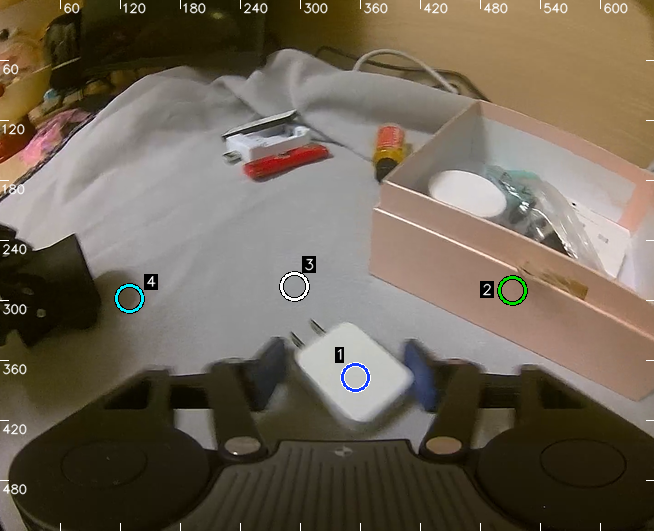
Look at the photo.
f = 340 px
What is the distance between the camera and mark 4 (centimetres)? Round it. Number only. 20
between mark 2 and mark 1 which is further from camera mark 2
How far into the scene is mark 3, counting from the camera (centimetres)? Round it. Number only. 21
